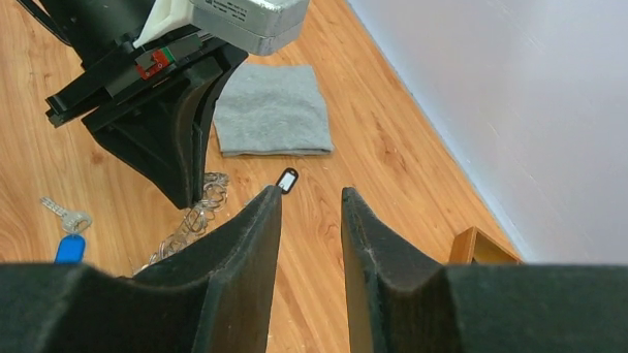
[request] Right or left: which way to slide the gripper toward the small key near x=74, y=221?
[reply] left
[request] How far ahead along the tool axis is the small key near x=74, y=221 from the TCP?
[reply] about 0.120 meters
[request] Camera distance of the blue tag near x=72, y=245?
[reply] about 0.387 meters
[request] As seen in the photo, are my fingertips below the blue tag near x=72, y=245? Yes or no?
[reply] no
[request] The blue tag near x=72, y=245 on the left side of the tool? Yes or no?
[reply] yes
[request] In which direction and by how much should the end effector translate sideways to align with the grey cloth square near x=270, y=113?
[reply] left by 0.076 meters
